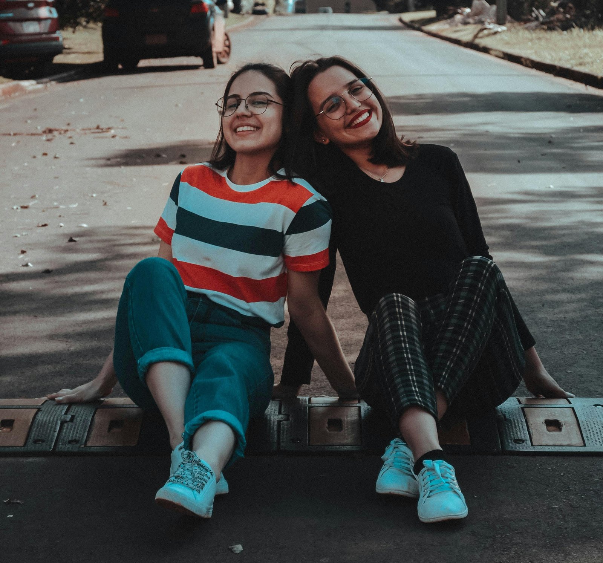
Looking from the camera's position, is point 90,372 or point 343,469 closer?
point 343,469

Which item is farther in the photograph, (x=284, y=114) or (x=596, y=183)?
(x=596, y=183)

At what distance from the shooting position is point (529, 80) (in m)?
14.8

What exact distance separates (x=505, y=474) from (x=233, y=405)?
86cm

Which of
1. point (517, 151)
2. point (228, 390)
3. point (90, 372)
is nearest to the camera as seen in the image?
point (228, 390)

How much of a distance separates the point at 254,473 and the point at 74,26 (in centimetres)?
2053

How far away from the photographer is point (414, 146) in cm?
295

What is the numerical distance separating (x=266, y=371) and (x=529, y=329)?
5.71ft

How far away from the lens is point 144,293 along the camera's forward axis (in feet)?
8.30

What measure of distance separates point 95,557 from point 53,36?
546 inches

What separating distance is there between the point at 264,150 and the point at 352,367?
112 cm

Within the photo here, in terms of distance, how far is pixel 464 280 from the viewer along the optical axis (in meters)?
2.64

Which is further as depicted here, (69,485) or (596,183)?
(596,183)

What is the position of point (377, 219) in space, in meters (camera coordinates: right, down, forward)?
(0.26, -0.21, 2.83)

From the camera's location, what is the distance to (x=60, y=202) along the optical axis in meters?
6.67

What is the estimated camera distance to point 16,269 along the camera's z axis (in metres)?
5.01

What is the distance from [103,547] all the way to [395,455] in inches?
34.1

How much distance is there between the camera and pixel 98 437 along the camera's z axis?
9.20ft

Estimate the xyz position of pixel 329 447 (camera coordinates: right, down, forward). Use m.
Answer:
(0.09, 0.54, 2.74)

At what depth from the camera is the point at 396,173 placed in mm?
2902

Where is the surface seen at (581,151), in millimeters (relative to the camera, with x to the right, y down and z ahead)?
(2766, -1282, 8234)

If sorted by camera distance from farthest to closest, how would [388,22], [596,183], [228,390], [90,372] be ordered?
[388,22] → [596,183] → [90,372] → [228,390]

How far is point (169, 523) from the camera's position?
7.58 feet
